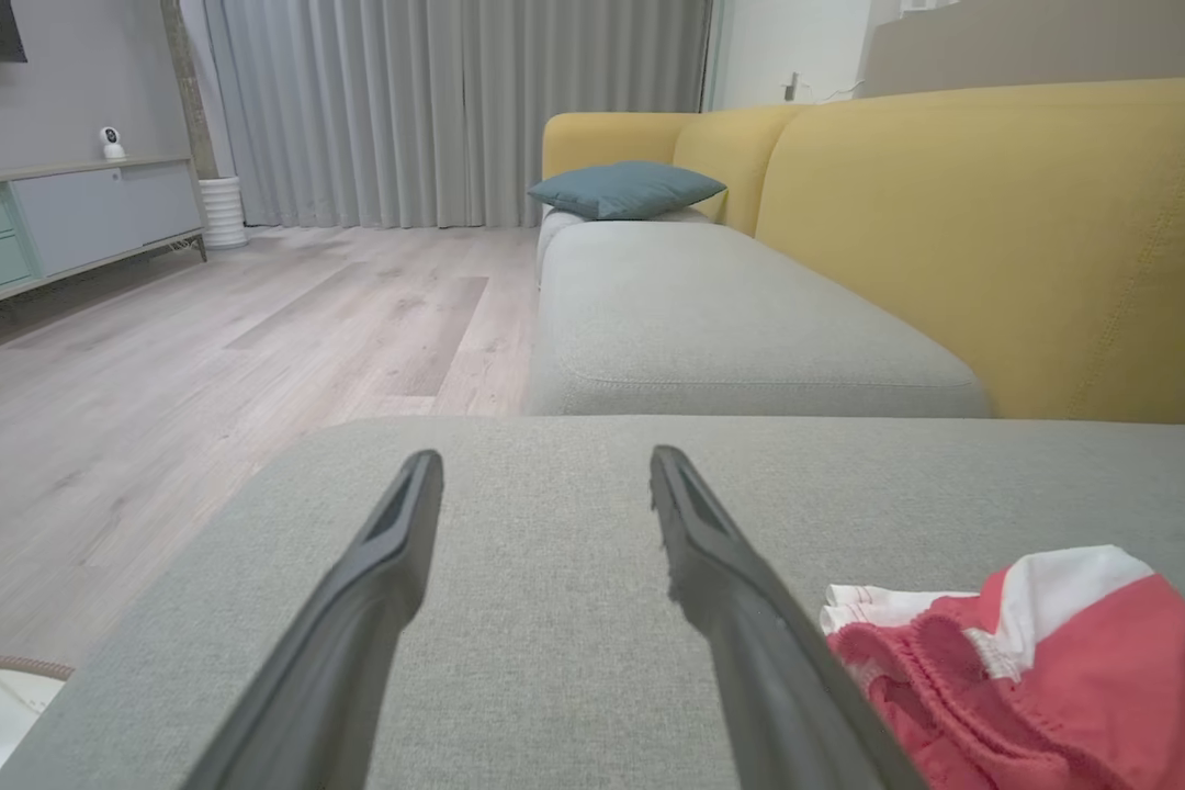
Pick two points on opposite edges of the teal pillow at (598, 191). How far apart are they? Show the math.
True span ≈ 64.9 cm
Endpoints: (528, 194), (724, 187)
Span in pixels = √((724 - 528)² + (194 - 187)²) = 196 px
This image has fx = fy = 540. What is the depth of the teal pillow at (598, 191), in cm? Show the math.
Depth = focal length × true span / span in pixels = 540 × 64.9 / 196 = 178.8 cm
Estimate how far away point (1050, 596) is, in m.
0.225
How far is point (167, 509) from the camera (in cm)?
94.6
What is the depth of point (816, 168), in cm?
119.4
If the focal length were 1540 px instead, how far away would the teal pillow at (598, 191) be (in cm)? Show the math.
Depth = focal length × true span / span in pixels = 1540 × 64.9 / 196 = 509.9 cm
